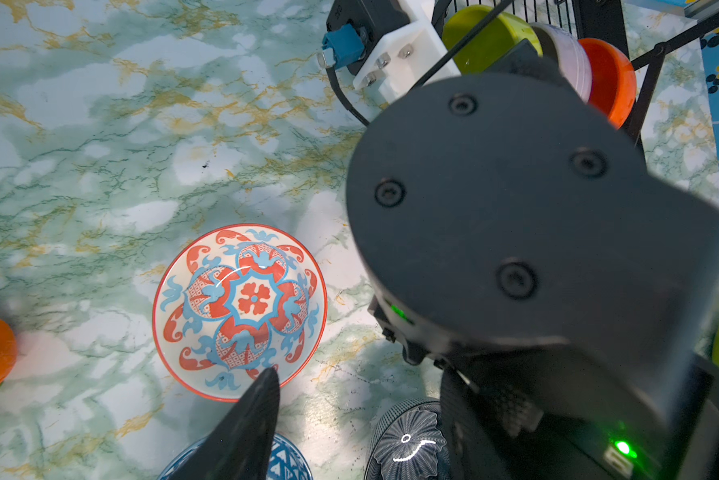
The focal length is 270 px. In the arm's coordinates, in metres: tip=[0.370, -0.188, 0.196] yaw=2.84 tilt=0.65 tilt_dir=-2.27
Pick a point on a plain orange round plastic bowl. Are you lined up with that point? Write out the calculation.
Plain orange round plastic bowl: pixel (613, 92)
Spot straight below the gripper: (306, 313)
Offset right in the image ≈ 0.263 m
Offset up in the image ≈ 0.184 m
Image right, in the arm's axes = (cos(yaw), sin(yaw)) = (cos(2.84), sin(2.84)) = (-0.955, 0.297)
Image up, in the arm's axes = (-sin(yaw), cos(yaw)) = (-0.297, -0.955)
Move = offset right × image right + offset up × image up = 0.263 × (-0.955, 0.297) + 0.184 × (-0.297, -0.955) = (-0.306, -0.098) m
New position = tip + move = (0.370, -0.188) + (-0.306, -0.098) = (0.064, -0.286) m
Length of the move = √((-0.306)² + (-0.098)²) = 0.321 m
Lined up (within 0.02 m)? 0.321 ≥ 0.02, so no
